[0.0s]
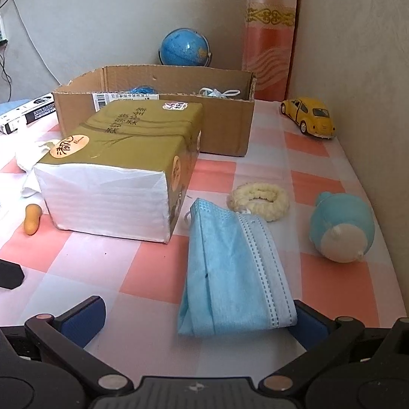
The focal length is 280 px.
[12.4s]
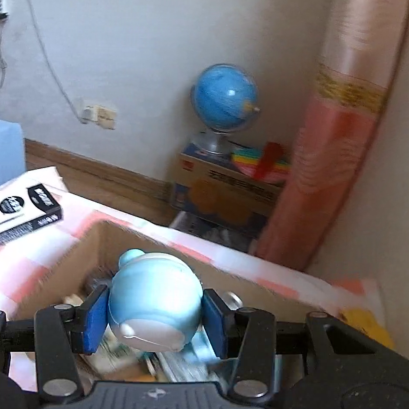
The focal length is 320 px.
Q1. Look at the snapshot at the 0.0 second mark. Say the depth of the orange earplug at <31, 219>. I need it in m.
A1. It's roughly 0.194 m from the lens.

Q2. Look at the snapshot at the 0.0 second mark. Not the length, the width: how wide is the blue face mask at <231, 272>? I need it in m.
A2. 0.052 m

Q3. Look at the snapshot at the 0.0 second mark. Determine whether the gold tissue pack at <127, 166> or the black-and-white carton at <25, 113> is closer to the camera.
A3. The gold tissue pack is closer.

